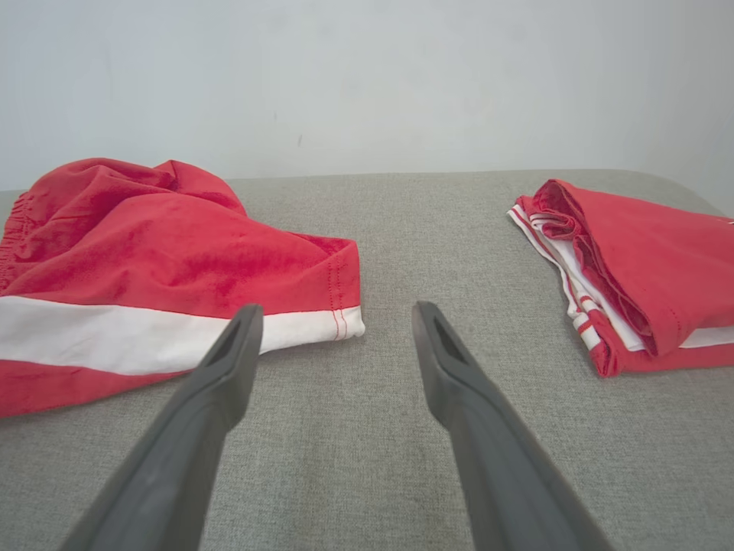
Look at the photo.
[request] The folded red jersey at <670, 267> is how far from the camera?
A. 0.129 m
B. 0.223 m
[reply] B. 0.223 m
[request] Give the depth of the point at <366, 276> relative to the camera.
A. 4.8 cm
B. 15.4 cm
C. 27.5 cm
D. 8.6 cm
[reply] C. 27.5 cm
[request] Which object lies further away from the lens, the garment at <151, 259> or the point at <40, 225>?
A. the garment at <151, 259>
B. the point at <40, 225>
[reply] B. the point at <40, 225>
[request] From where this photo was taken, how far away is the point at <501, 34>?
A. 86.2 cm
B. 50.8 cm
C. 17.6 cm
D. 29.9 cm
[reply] B. 50.8 cm
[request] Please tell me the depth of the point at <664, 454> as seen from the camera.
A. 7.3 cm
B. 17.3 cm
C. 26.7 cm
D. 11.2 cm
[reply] B. 17.3 cm
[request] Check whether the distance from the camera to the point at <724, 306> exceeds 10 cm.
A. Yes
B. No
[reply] A. Yes
